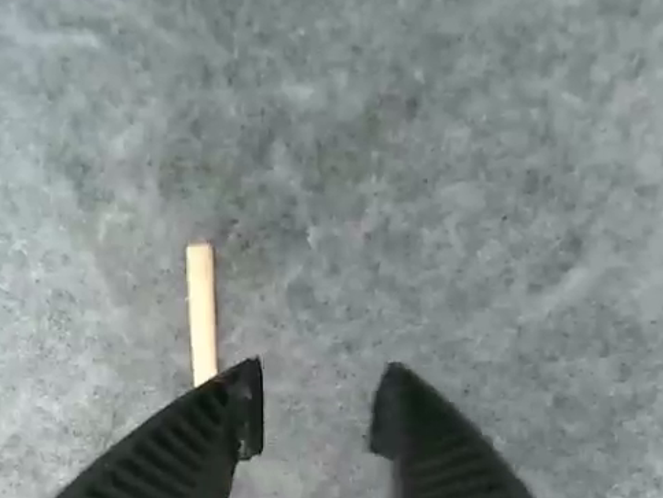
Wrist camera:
Query: What's nearer the camera in this picture, the surface at 484,415 or the surface at 600,88?
Result: The surface at 600,88.
Query: What's nearer the camera in this picture, the surface at 373,3 or the surface at 545,486?
Result: The surface at 373,3.
Query: Camera-to-surface at 260,345 range?
Result: 15.1 centimetres.
Query: What distance separates the surface at 339,165 from the camera?
Result: 13.9 centimetres.
